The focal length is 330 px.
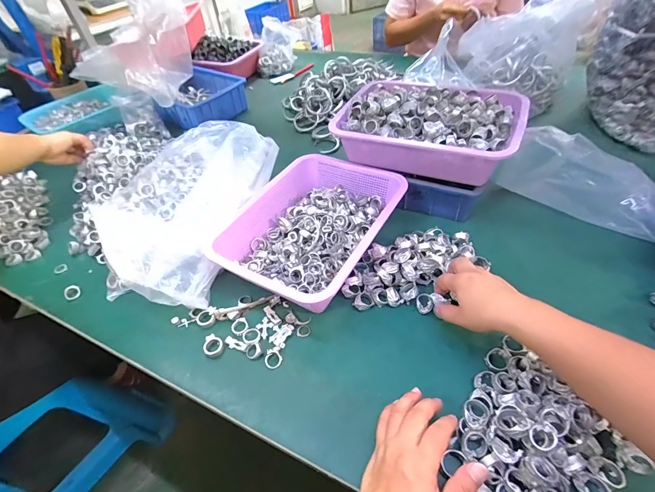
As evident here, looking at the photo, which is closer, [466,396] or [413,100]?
[466,396]

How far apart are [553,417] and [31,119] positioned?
1.274m

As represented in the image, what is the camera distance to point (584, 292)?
481 mm

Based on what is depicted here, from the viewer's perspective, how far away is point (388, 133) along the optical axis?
21.11 inches

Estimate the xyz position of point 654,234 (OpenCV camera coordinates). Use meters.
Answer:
(0.510, -0.017, 0.519)

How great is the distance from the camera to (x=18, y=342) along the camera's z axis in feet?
2.197

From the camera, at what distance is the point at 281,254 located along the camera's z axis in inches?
21.61

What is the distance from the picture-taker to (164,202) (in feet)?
1.821

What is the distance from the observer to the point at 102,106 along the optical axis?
0.951 meters

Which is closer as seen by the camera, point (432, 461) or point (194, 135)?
point (432, 461)

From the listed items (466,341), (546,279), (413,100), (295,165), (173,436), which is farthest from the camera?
(173,436)

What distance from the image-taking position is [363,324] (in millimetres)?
469

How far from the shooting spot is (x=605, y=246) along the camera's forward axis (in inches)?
20.83

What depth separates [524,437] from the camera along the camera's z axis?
12.91 inches

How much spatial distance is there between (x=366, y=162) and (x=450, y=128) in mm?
145

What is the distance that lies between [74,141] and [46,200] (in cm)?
14.6

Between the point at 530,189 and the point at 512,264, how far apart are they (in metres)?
0.176

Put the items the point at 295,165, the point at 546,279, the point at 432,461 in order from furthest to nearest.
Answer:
the point at 295,165
the point at 546,279
the point at 432,461

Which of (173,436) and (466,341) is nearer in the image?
(466,341)

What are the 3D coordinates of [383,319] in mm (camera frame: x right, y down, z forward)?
(80, 104, 473)

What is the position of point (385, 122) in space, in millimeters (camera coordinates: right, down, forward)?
(95, -203, 547)

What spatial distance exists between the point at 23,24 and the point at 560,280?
9.622ft

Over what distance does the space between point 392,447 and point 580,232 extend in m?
0.483
